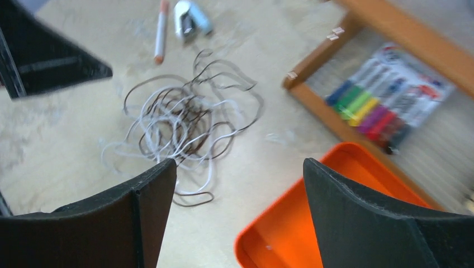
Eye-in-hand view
Straight-line range from the fingertips to the orange tray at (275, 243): 0.199 m.
